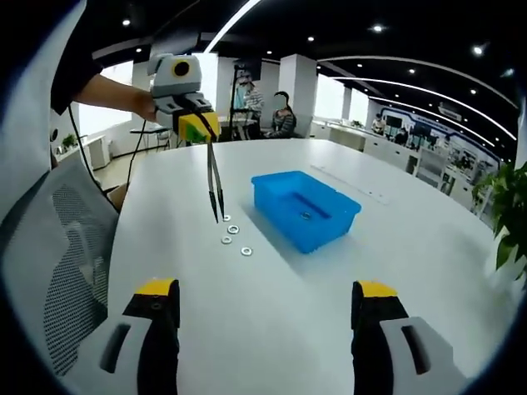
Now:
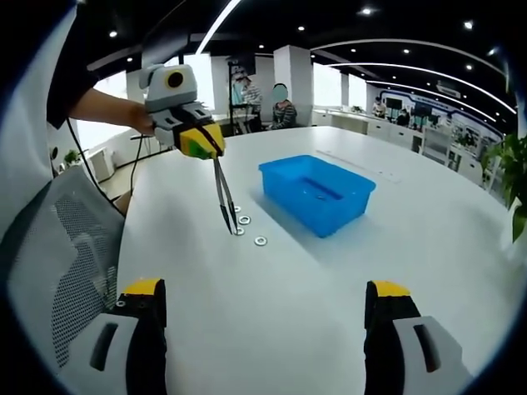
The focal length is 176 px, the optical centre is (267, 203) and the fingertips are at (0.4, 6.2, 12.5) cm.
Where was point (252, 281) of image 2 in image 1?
[235, 288]
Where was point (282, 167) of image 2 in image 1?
[274, 182]
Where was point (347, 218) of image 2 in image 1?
[331, 237]
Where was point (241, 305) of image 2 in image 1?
[224, 310]
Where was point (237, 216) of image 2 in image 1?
[226, 223]
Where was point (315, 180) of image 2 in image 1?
[304, 196]
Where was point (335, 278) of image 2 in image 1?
[317, 294]
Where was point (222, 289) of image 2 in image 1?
[207, 293]
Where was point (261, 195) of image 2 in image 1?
[251, 207]
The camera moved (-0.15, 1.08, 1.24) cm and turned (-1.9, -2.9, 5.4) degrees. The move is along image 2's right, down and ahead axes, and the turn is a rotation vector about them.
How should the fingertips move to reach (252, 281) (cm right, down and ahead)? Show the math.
Match in image 1: (235, 288)
Lens distortion: small
With the camera's turn undone = (235, 288) rotated by (1.9, 2.9, -5.4) degrees = (252, 283)
Shift in y = 283 - 281 = 2 px, too small to triangulate
Estimated depth ~ 17.0 cm
Right of the camera ~ -1.5 cm
Down from the camera ~ 8.1 cm
Offset = (right, down, depth) - fingertips = (-1.5, 8.1, 17.0) - (0.4, 6.2, 12.5) = (-1.9, 1.9, 4.5) cm
If I closed now, would that point be between the fingertips? no
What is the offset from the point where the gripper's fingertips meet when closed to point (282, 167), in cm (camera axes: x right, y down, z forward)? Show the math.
Match in image 1: (274, 182)
Lens distortion: small
With the camera's turn undone = (274, 182) rotated by (1.9, 2.9, -5.4) degrees = (281, 175)
Shift in y = 175 - 167 = 8 px, too small to triangulate
Estimated depth ~ 32.9 cm
Right of the camera ~ 2.9 cm
Down from the camera ~ -6.9 cm
Offset = (right, down, depth) - fingertips = (2.9, -6.9, 32.9) - (0.4, 6.2, 12.5) = (2.5, -13.1, 20.4) cm
If I closed now, would that point be between the fingertips? no
